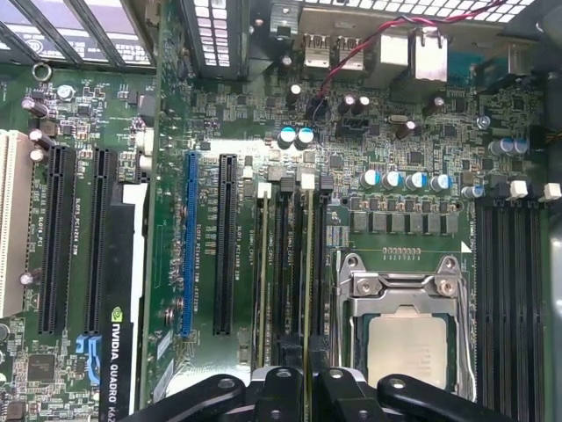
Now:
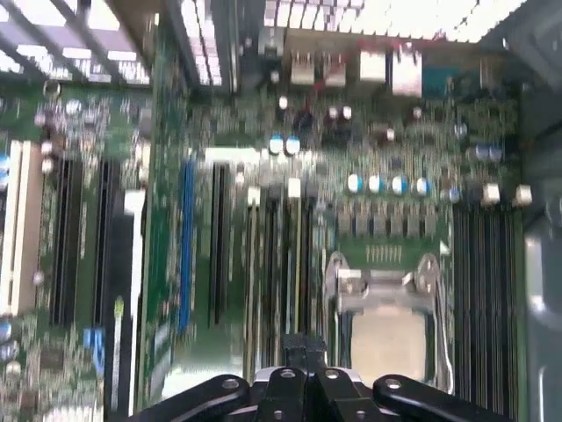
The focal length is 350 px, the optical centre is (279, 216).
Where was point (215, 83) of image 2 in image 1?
[222, 66]
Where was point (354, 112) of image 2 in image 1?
[371, 100]
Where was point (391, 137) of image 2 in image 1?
[410, 128]
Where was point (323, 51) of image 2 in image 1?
[340, 33]
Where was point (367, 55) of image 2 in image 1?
[388, 39]
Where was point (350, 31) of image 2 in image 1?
[372, 7]
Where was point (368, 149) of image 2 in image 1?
[385, 142]
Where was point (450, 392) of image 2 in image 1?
[471, 400]
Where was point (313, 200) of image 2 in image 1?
[327, 194]
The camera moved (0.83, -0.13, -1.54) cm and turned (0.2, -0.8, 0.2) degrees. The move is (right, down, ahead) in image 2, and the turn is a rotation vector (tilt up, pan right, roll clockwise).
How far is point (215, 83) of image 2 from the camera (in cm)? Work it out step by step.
Same point in image 1: (222, 66)
Lens distortion: small
Without the rotation = (222, 66) rotated by (-0.2, 0.8, -0.2) degrees = (227, 68)
Disparity in y = 68 - 83 = -15 px
Pixels from centre = 68 - 216 = -148 px
Depth = (focal length · move down - pixels from centre · move ahead) / disparity = (350 · (-0.13) - (-148) · (-1.54)) / (-15) = (-45.5 - 227.92) / (-15) = -273.42 / (-15) = 18.2 cm
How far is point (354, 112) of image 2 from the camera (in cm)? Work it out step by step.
Same point in image 1: (371, 100)
Lens distortion: small
Without the rotation = (371, 100) rotated by (-0.2, 0.8, -0.2) degrees = (376, 101)
Disparity in x = 376 - 354 = 22 px
Pixels from centre = 376 - 279 = 97 px
Depth = (focal length · move right - pixels from centre · move ahead) / disparity = (350 · 0.83 - 97 · (-1.54)) / 22 = (290.5 - (-149.38)) / 22 = 439.88 / 22 = 20.0 cm
